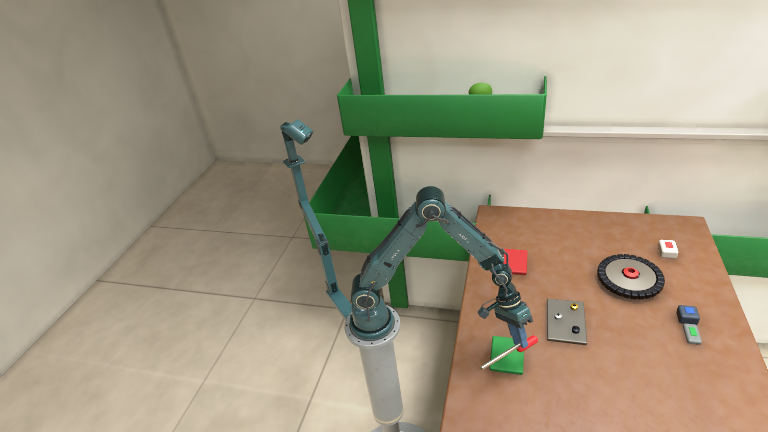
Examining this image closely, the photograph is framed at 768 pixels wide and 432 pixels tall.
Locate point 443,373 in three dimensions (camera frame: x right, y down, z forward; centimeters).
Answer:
(29.6, 78.4, 248.0)

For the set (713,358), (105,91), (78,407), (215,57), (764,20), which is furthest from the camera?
(215,57)

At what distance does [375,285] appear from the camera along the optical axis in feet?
4.739

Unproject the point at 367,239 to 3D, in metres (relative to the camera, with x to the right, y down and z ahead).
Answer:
(-0.077, 0.110, 2.331)

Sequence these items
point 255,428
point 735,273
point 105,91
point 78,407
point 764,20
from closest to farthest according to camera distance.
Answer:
point 764,20 < point 735,273 < point 255,428 < point 78,407 < point 105,91

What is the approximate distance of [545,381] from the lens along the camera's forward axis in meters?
1.481

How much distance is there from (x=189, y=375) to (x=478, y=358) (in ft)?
5.746

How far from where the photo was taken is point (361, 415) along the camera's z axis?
2343mm

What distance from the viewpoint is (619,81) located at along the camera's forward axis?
185.6 cm

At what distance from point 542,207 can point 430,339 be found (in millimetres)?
931

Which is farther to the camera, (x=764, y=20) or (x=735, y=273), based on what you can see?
(x=735, y=273)

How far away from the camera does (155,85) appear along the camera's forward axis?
3.802 m

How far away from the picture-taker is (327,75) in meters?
3.810

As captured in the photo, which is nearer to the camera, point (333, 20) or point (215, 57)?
point (333, 20)

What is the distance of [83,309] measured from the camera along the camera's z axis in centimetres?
315.2

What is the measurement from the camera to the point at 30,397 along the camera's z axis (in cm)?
263.9

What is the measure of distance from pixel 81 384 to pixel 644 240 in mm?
2850

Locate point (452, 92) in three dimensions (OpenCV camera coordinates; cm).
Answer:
(28.1, -50.6, 204.1)

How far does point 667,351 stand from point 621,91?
95.1cm

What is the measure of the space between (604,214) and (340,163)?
1378 millimetres

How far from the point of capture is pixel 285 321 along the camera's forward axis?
2880 mm

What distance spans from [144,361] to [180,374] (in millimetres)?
262

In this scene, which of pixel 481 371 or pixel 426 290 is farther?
pixel 426 290
